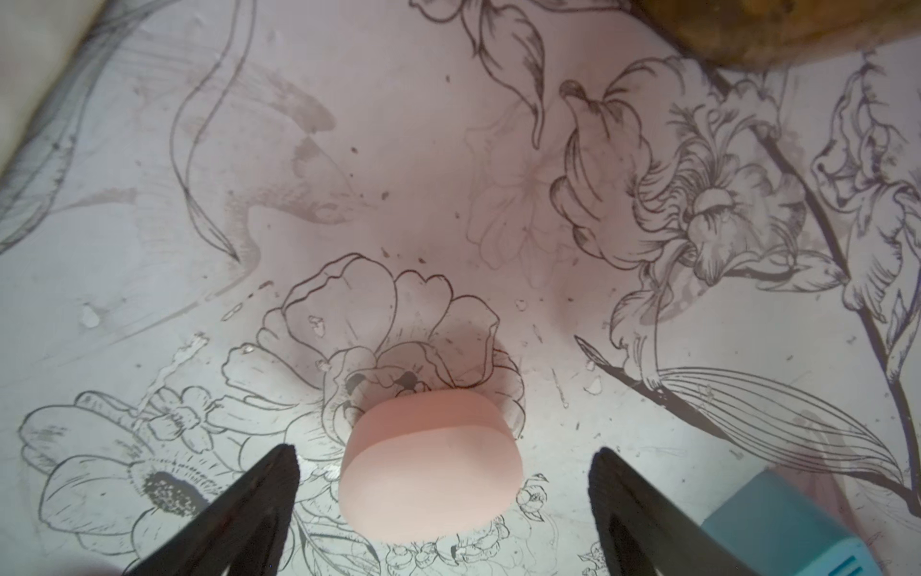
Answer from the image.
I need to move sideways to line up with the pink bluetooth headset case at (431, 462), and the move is 4 mm to the left.
